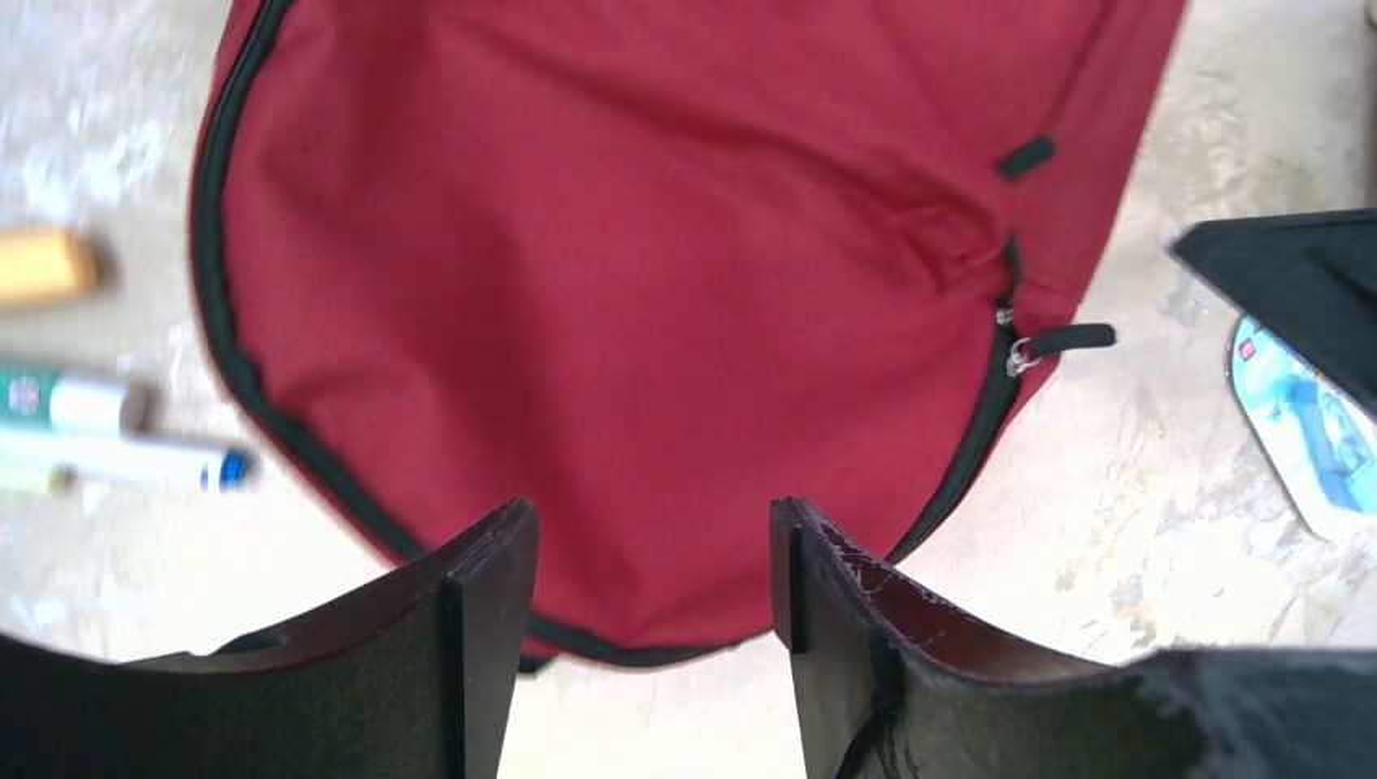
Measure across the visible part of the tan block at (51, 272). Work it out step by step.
Real size ≈ 2.7 cm
Edges: (51, 226), (51, 304)
Size in pixels = 304 - 226 = 78 px
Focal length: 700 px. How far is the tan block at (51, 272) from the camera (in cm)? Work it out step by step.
Distance from the camera = focal length * real size / size in pixels = 700 * 2.7 / 78 = 24.2 cm
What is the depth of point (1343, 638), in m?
0.449
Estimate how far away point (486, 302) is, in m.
0.242
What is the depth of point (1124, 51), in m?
0.296
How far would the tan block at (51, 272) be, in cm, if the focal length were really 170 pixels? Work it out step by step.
Distance from the camera = focal length * real size / size in pixels = 170 * 2.7 / 78 = 5.9 cm
